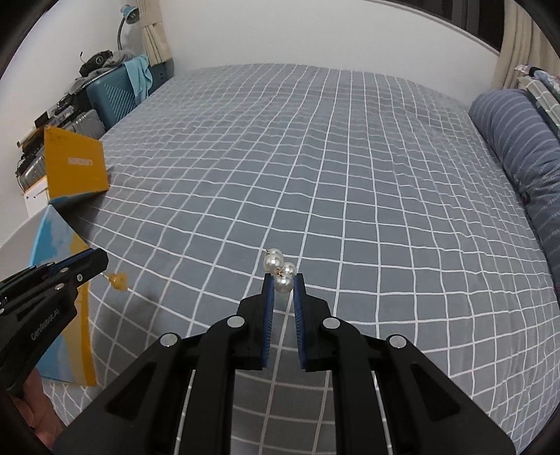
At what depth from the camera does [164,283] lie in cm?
23.3

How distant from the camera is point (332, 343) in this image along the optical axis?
2.67 inches

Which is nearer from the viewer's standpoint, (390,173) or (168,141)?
(390,173)

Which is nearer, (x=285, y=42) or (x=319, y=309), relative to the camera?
(x=319, y=309)

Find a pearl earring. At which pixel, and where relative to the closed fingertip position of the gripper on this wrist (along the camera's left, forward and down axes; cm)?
(280,269), offset (0.4, -0.4, -1.3)

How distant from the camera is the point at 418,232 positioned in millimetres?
285

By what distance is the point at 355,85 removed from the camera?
2.107 ft

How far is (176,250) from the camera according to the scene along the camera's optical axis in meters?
0.263

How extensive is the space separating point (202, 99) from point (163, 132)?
0.246 metres

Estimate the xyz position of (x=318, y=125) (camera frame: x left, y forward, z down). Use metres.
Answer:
(-0.081, 0.490, -0.256)

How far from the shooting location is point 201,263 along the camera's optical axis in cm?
25.2

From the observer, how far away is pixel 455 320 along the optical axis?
189mm

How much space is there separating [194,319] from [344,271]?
18.2 centimetres

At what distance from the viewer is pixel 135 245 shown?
0.871ft

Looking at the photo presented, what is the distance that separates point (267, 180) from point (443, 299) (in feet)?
1.055

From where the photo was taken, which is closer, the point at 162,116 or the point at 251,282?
the point at 251,282

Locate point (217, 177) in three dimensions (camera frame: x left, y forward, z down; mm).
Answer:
(121, 362, -89)

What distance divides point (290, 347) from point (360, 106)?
67.5 centimetres
